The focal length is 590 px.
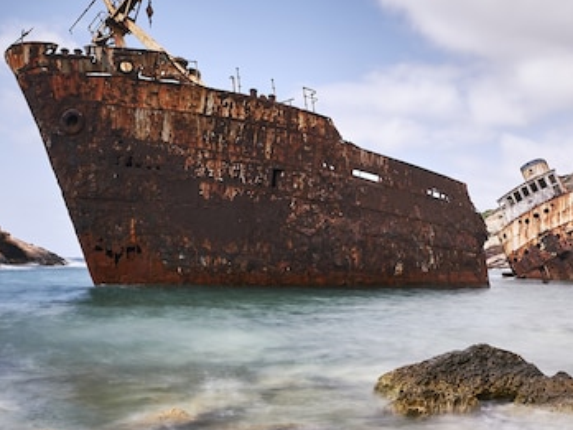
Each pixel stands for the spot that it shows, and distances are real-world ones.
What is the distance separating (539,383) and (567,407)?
0.39 metres

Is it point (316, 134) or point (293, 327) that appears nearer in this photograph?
point (293, 327)

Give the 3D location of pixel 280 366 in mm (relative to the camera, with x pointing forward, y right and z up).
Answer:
(7010, -65, -1810)

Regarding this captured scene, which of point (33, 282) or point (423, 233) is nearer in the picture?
point (423, 233)

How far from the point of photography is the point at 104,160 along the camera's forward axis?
1270 centimetres

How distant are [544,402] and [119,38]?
51.3ft

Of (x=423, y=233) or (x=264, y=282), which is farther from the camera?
(x=423, y=233)

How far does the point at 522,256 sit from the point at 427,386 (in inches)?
828

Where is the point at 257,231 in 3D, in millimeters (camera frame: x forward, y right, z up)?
(13482, -626, -386)

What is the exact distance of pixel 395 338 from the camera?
9032mm

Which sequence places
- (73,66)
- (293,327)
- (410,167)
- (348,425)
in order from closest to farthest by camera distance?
(348,425) < (293,327) < (73,66) < (410,167)

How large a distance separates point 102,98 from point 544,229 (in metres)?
17.7

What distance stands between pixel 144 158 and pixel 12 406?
7961mm

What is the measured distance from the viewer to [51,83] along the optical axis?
502 inches

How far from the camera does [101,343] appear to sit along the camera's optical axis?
845 cm

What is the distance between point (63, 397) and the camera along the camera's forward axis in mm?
5652

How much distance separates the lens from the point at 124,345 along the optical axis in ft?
27.3

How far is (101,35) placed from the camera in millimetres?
17435

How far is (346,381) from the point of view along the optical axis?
623cm

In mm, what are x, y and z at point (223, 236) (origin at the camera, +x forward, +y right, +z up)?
(13248, -1367, -488)

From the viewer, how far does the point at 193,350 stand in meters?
8.03

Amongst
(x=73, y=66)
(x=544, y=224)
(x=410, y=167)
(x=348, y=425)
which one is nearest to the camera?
(x=348, y=425)

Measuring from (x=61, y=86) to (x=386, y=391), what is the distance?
10.1m
